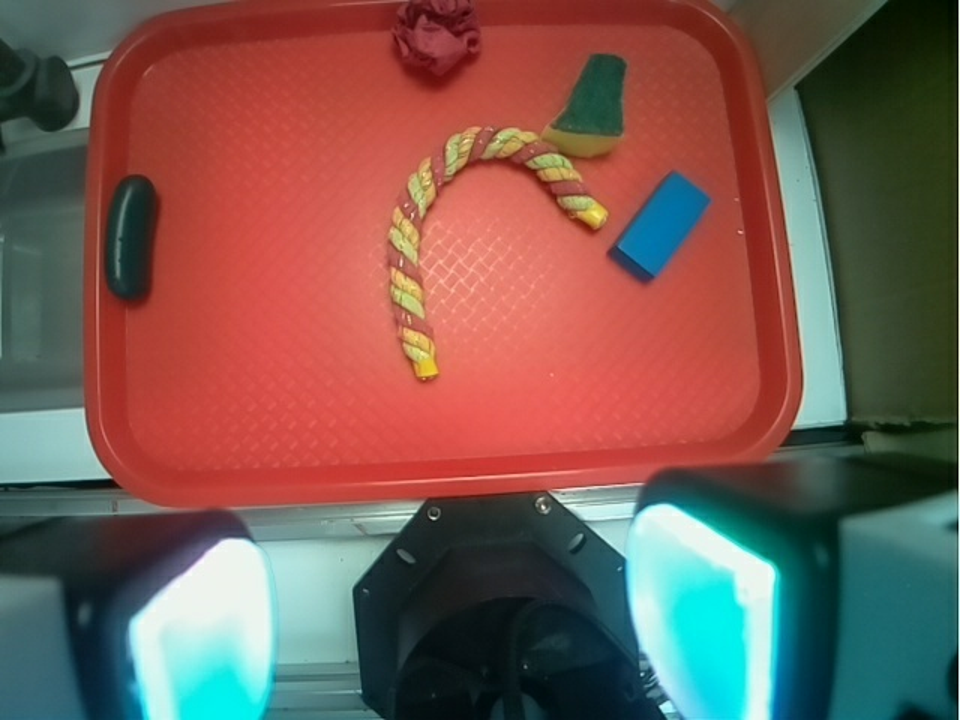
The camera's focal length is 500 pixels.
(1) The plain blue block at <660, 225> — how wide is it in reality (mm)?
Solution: 31 millimeters
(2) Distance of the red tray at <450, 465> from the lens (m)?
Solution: 0.279 meters
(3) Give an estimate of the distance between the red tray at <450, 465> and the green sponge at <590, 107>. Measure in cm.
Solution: 21.6 centimeters
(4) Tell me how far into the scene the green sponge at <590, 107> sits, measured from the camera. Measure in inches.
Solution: 10.7 inches
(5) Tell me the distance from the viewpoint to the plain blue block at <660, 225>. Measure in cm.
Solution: 28.1 centimeters
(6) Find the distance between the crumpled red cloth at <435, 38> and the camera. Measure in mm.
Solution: 268 millimeters
